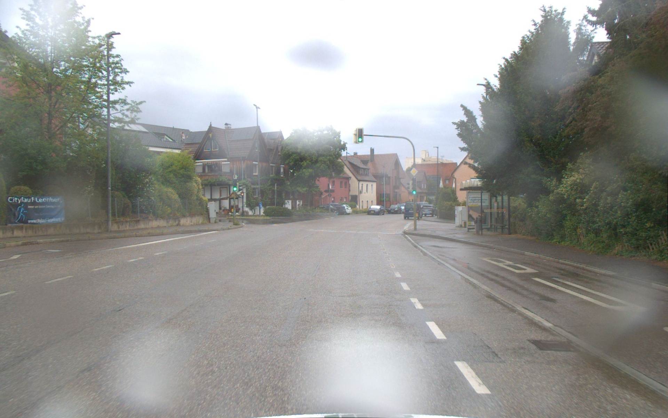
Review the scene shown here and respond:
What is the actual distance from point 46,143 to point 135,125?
160 inches

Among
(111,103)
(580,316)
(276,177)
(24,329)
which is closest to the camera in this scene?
(24,329)

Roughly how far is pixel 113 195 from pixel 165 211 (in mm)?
4772

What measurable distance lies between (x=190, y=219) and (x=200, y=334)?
3042 cm

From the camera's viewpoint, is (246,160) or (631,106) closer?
(631,106)

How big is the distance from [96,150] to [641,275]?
68.6ft

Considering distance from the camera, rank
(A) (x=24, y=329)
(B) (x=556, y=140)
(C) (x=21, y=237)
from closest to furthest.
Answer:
(A) (x=24, y=329)
(C) (x=21, y=237)
(B) (x=556, y=140)

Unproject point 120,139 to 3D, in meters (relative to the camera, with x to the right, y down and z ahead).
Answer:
(-11.64, -3.35, 29.91)

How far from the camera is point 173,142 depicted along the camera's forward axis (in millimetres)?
79042

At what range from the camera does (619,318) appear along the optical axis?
311 inches

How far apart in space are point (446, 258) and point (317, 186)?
50191mm

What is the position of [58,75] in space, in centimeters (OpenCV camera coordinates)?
(-1262, -555, 2521)

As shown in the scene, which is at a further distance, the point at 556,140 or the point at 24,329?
the point at 556,140

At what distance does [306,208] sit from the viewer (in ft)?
222

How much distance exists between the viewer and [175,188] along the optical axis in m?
36.0

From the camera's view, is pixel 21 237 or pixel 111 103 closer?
pixel 21 237

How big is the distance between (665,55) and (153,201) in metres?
25.6

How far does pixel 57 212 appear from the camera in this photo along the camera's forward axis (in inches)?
853

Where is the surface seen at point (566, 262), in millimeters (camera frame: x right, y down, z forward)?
(6032, 1443, 14937)

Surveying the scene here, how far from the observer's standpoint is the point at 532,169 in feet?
73.5

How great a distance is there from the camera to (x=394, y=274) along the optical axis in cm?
1319

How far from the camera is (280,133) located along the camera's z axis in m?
70.2

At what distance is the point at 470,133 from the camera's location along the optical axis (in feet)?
81.9
